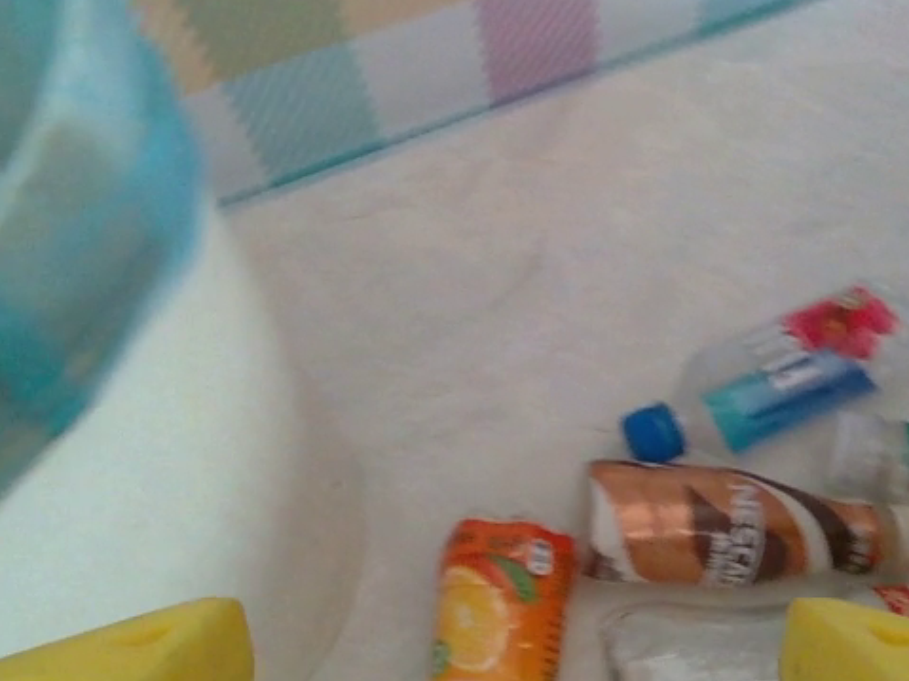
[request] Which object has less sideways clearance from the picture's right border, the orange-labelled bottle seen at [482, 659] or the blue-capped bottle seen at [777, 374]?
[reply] The blue-capped bottle.
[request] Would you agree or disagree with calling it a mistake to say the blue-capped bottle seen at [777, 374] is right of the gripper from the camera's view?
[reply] Disagree.
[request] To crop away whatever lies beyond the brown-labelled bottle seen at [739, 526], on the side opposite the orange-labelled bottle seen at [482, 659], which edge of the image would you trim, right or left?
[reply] Right.
